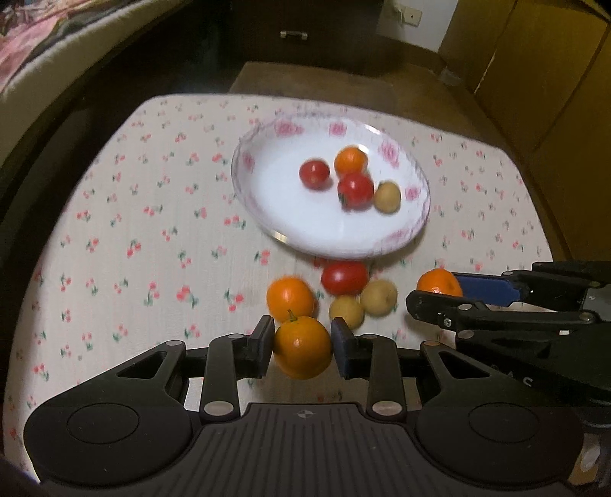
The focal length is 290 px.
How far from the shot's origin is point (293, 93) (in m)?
0.386

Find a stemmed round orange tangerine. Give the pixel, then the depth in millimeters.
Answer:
(302, 347), 135 millimeters

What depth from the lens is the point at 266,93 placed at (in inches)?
14.90

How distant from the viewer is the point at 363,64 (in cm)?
87.0

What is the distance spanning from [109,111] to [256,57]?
29.25 inches

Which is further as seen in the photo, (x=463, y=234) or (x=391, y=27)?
(x=391, y=27)

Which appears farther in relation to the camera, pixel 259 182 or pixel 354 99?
pixel 354 99

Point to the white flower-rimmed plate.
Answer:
(267, 213)

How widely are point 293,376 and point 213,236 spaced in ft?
0.468

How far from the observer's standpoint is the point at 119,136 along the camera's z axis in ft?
0.937

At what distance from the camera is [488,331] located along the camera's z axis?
0.099 metres

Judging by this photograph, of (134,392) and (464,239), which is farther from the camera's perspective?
(464,239)

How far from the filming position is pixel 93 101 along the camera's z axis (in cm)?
26.9

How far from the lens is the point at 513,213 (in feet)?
1.003

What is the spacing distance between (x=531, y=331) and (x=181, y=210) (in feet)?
0.884

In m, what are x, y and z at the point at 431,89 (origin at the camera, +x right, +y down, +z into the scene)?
(0.571, -0.757, 1.032)

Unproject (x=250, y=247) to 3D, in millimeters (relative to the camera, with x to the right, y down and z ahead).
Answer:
(-45, -8, 235)

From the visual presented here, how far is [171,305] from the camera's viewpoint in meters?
0.201

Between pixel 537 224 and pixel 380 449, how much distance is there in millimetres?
414
